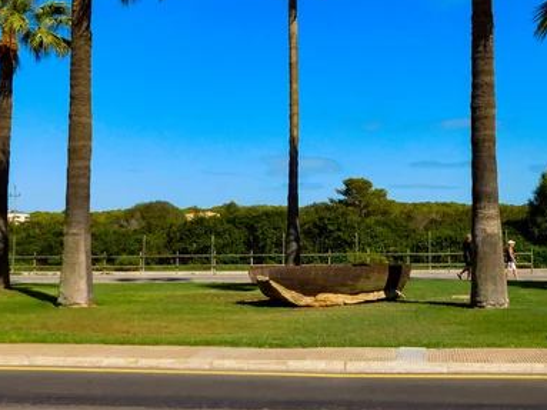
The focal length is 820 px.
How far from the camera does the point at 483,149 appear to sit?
17.4m

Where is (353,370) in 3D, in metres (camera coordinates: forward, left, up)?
(10.65, -1.03, -2.12)

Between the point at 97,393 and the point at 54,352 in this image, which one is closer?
the point at 97,393

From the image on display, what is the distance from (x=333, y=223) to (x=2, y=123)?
19.5 meters

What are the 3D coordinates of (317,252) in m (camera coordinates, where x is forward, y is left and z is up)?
(41.37, -2.23, -2.35)

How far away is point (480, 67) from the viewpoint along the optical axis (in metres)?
17.6

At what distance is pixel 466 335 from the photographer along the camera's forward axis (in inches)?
537

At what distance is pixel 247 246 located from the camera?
142 feet

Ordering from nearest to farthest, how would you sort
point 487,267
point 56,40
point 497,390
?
point 497,390 < point 487,267 < point 56,40

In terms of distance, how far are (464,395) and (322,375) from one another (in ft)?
7.06

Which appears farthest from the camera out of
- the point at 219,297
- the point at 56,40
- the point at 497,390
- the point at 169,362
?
the point at 56,40

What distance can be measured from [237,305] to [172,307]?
1.60 metres

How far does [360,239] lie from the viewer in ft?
135

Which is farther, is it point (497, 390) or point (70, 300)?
point (70, 300)

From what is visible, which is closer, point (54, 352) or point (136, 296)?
point (54, 352)

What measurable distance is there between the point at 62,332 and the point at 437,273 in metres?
24.7

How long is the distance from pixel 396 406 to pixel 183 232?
1445 inches

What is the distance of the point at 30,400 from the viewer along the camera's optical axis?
8915mm

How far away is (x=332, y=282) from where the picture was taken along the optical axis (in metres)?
18.9

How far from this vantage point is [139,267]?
4298 centimetres

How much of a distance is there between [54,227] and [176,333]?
33626 mm

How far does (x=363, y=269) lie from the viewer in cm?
1905

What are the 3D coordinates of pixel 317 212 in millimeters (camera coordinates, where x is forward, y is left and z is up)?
(43455, -2340, -373)
